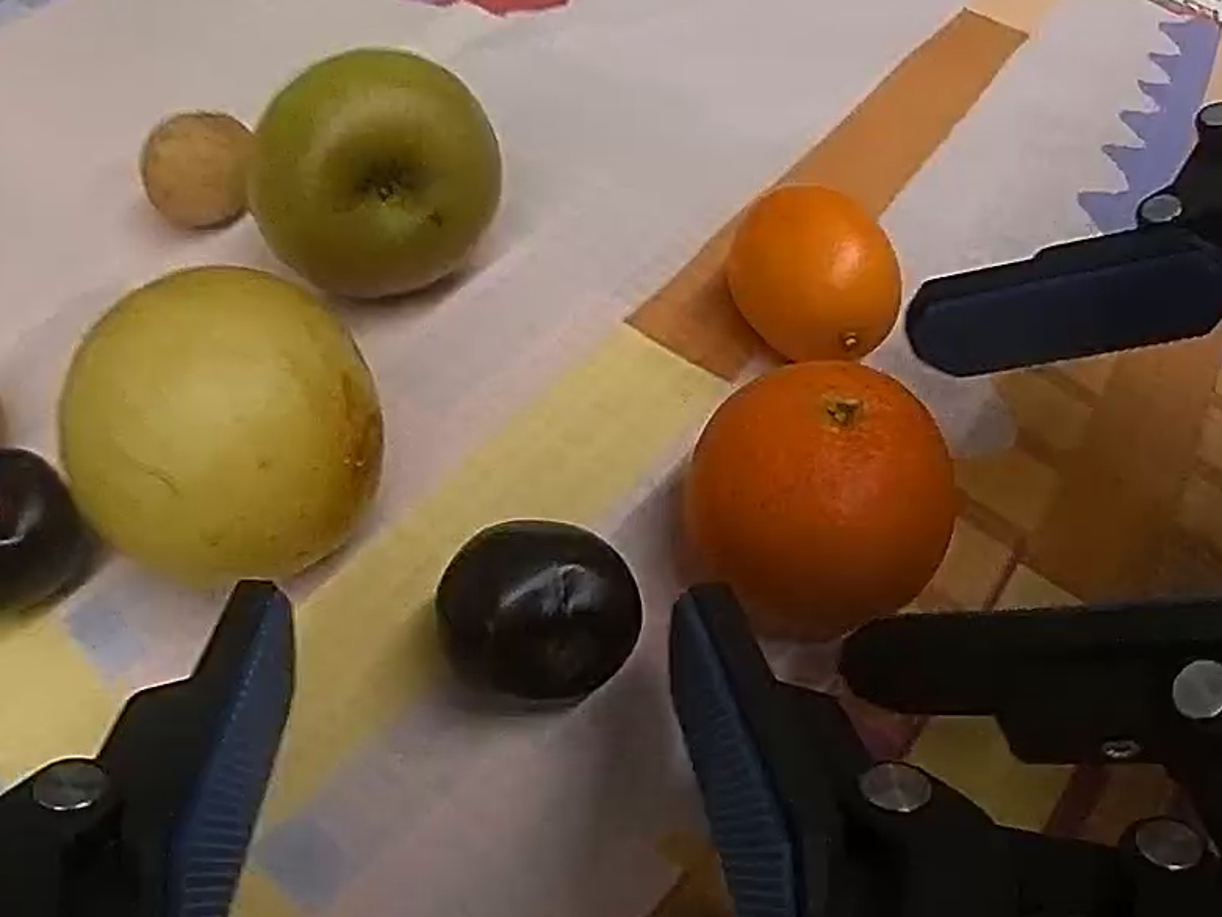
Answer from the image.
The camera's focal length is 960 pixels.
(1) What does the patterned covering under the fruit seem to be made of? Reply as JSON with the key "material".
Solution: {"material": "fabric"}
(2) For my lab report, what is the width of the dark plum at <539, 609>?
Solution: 2.7 centimetres.
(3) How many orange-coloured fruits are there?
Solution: There are two orange-coloured fruits.
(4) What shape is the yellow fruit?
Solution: The yellow fruit is round.
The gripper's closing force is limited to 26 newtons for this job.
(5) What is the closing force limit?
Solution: The closing force limit is 26 newtons.
